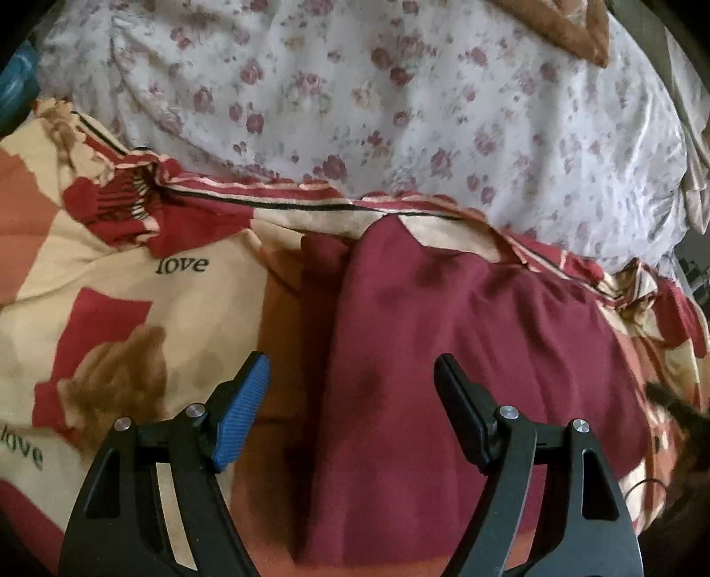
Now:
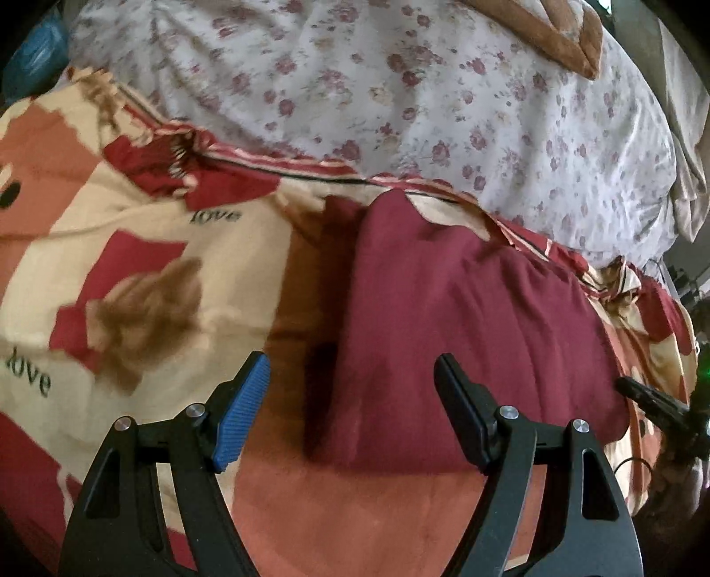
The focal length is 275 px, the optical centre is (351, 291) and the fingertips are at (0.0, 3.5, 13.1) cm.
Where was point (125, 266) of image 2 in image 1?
[92, 333]
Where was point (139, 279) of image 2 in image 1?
[106, 350]
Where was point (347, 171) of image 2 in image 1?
[331, 195]
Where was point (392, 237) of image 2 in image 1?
[387, 268]
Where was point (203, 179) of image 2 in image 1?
[168, 218]
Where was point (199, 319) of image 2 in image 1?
[167, 404]
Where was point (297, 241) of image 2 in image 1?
[273, 291]
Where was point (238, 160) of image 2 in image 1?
[206, 191]
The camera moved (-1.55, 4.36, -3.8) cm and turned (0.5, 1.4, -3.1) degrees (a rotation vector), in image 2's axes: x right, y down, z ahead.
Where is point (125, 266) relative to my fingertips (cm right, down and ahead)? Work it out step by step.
Same point in image 1: (92, 333)
Lens distortion: too large to triangulate
Depth by eye ≈ 17.4 cm
Right of the camera ≈ -19.2 cm
Down from the camera ≈ -2.1 cm
Offset = (right, down, depth) − fingertips = (-19.2, -2.1, 17.4) − (0.0, 3.5, 13.1) = (-19.2, -5.6, 4.3) cm
Would the fingertips close on that exact spot? no
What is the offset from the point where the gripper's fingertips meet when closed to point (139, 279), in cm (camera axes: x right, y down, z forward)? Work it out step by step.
Same point in image 1: (106, 350)
Lens distortion: too large to triangulate
Depth by eye ≈ 17.2 cm
Right of the camera ≈ -17.1 cm
Down from the camera ≈ -0.9 cm
Offset = (right, down, depth) − fingertips = (-17.1, -0.9, 17.2) − (0.0, 3.5, 13.1) = (-17.1, -4.4, 4.1) cm
Would the fingertips close on that exact spot? no
